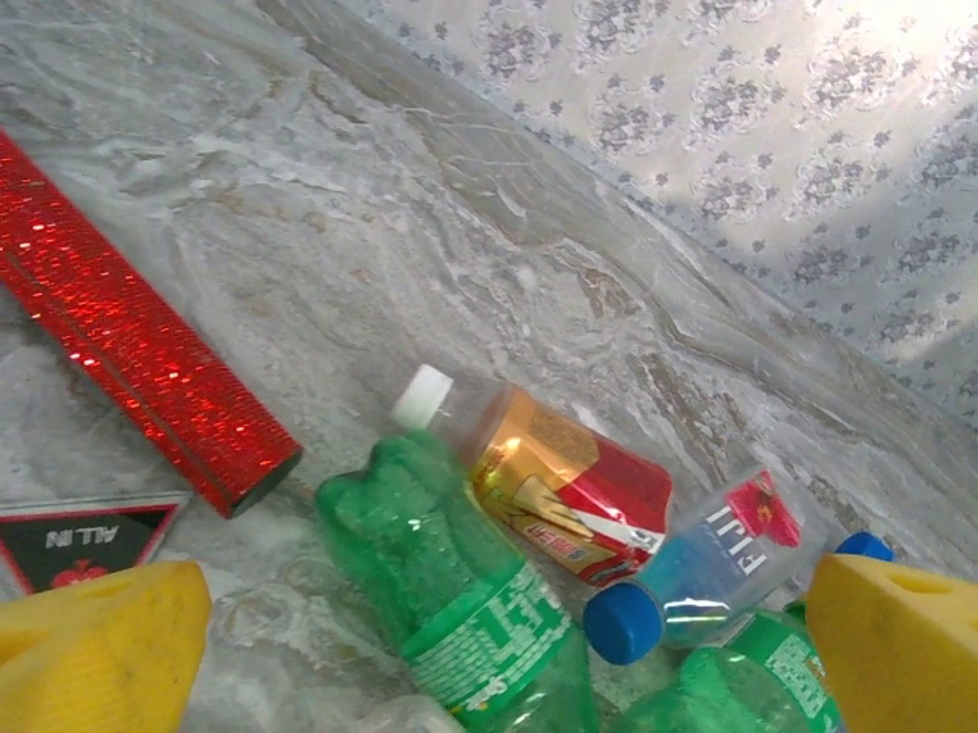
**Question:** For a narrow frame that holds only half the photo, right or left, which half should go in so the red glitter tube at (x=138, y=358) is included?
**Answer:** left

**Question:** Going from the bottom of the image toward the top, which do you get to later: the red glitter tube at (x=138, y=358) or the blue-capped bottle at (x=711, y=562)?
**Answer:** the red glitter tube

**Question:** With a dark bar growing down from the image's top, would the blue-capped bottle at (x=711, y=562) stay uncovered longer than the red glitter tube at (x=138, y=358)?
**Answer:** yes

**Question:** Which way does the blue-capped bottle at (x=711, y=562) travel if it's shoved outward, away from the photo's middle, left or right?
**Answer:** right

**Question:** To guard the red glitter tube at (x=138, y=358) against a sideways collision with the blue-capped bottle at (x=711, y=562), on which side of the red glitter tube at (x=138, y=358) should a bumper go, left or right?
**Answer:** right

